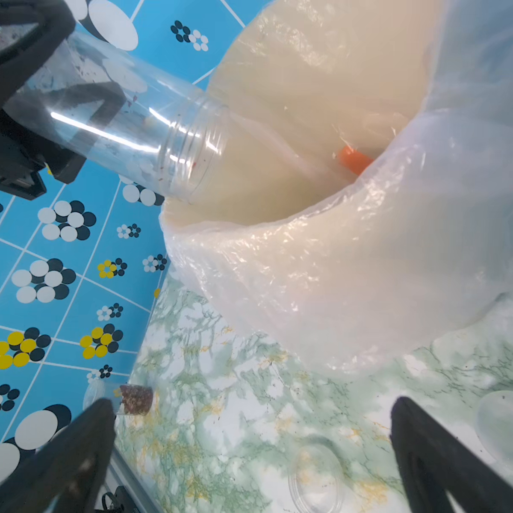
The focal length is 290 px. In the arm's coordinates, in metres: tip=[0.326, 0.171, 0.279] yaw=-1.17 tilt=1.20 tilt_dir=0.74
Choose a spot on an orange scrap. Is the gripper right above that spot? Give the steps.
Orange scrap: at (356, 159)
Spot straight below the gripper: (440, 447)
Offset right in the image ≈ 0.024 m (measured in the arm's xy plane; from this camera angle, the point appears left of the landing spot)
Offset up in the image ≈ 0.252 m
Image right, in the arm's axes = (cos(yaw), sin(yaw)) = (cos(-1.17), sin(-1.17)) = (0.390, -0.921)
Image up, in the arm's axes = (-sin(yaw), cos(yaw)) = (0.921, 0.390)
Move = offset right * image right + offset up * image up = 0.024 * (0.390, -0.921) + 0.252 * (0.921, 0.390) = (0.241, 0.076) m
Goal = tip + move = (0.326, 0.171) + (0.241, 0.076) = (0.567, 0.247) m
Distance to move = sqrt(0.241^2 + 0.076^2) = 0.253 m
Lined up (within 0.02 m)? 0.253 >= 0.02, so no
